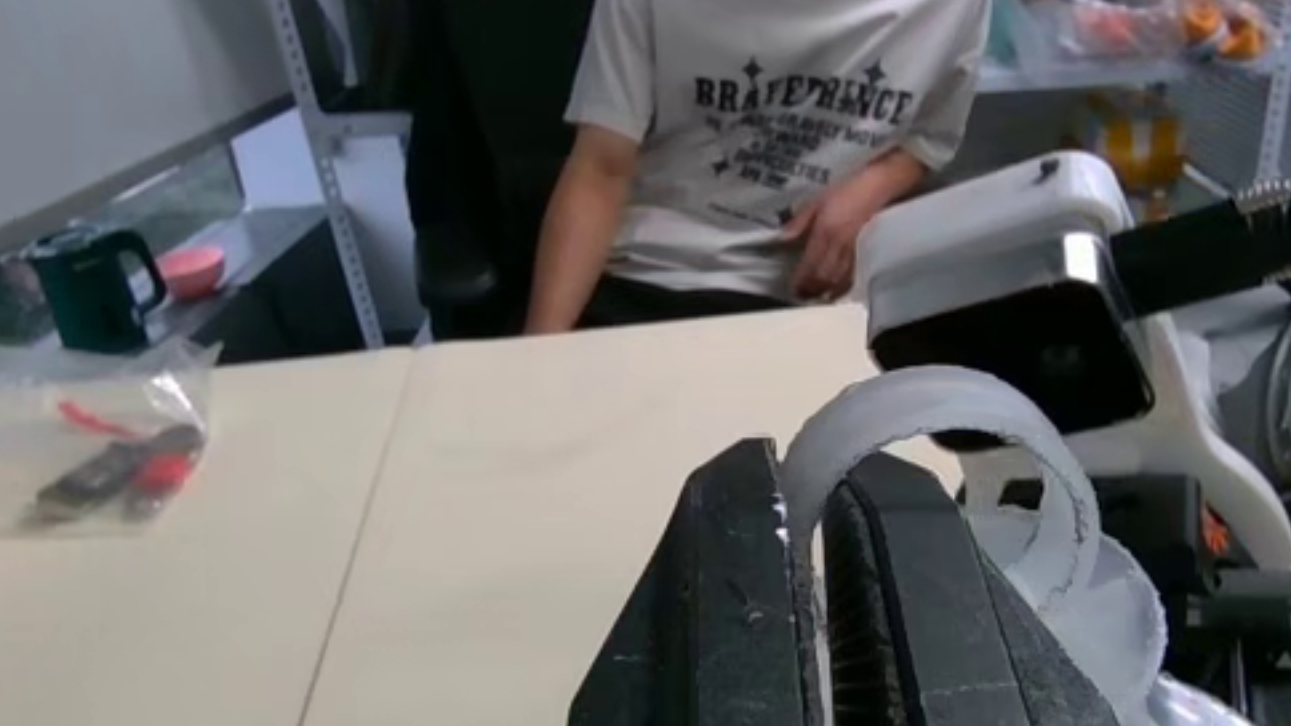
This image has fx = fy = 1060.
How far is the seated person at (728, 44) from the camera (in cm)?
119.8
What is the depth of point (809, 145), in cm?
115.6
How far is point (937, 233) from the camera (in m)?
0.21
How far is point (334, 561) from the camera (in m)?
0.53
